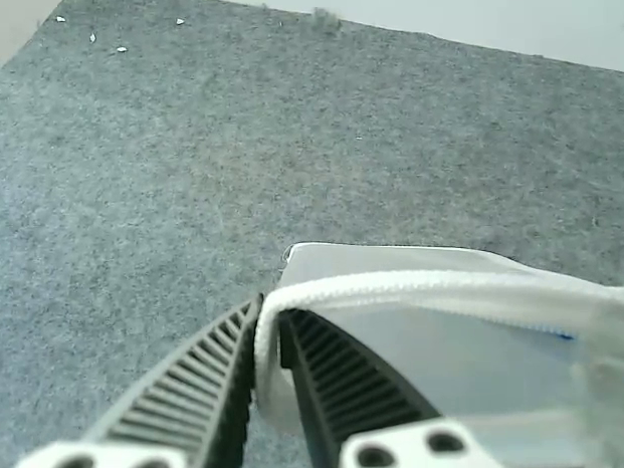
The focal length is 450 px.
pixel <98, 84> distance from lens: 41.0 cm
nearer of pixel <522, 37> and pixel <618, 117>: pixel <618, 117>
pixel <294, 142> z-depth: 36.9 cm
